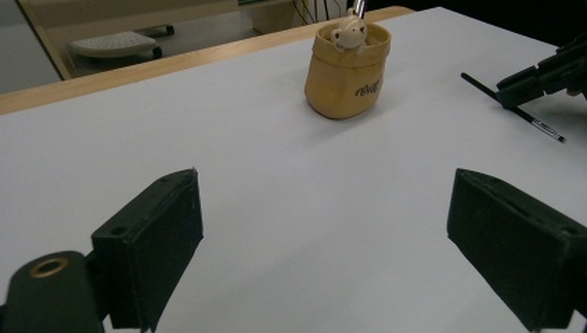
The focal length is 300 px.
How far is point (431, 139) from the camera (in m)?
0.304
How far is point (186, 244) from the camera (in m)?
0.086
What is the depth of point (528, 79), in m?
0.325
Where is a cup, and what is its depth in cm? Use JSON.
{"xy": [346, 71], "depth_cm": 28.6}
